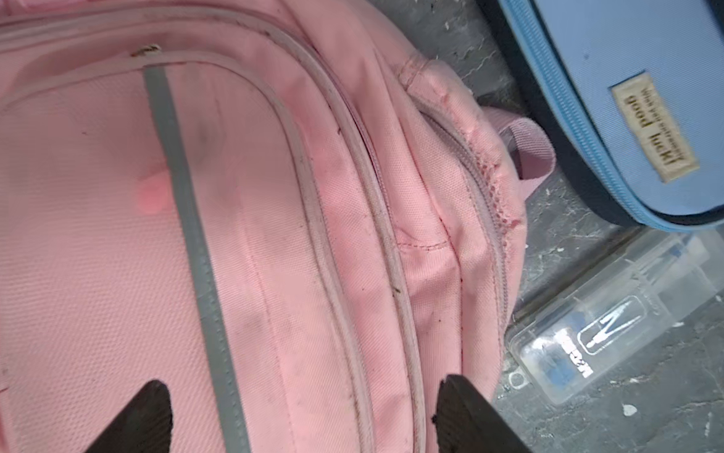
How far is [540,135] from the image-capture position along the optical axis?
0.811ft

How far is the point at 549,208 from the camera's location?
0.874 feet

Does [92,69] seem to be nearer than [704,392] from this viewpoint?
Yes

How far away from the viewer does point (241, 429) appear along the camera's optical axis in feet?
0.551

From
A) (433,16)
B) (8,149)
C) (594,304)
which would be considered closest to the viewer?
(8,149)

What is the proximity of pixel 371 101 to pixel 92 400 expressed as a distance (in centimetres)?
16.3

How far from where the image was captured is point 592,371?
0.926ft

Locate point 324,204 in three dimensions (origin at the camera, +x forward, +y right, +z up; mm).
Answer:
(177, -17, 10)

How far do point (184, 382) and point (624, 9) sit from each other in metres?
0.286

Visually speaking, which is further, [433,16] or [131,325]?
[433,16]

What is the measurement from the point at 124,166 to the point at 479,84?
0.656 ft

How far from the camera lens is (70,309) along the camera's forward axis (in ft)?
0.503

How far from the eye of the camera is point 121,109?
0.509ft

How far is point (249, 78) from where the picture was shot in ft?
0.523

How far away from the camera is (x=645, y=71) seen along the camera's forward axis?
0.247 m

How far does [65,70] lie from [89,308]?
0.096 m

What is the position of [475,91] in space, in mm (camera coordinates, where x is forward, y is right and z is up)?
(252, 66, 77)

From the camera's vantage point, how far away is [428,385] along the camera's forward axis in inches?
7.98

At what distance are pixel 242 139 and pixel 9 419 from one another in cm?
13.9

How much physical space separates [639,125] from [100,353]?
283 mm

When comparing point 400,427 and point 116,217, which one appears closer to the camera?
point 116,217

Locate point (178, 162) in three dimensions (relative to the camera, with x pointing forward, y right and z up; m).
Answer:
(0.157, -0.075, 0.024)

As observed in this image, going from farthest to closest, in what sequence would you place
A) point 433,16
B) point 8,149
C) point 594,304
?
point 594,304, point 433,16, point 8,149
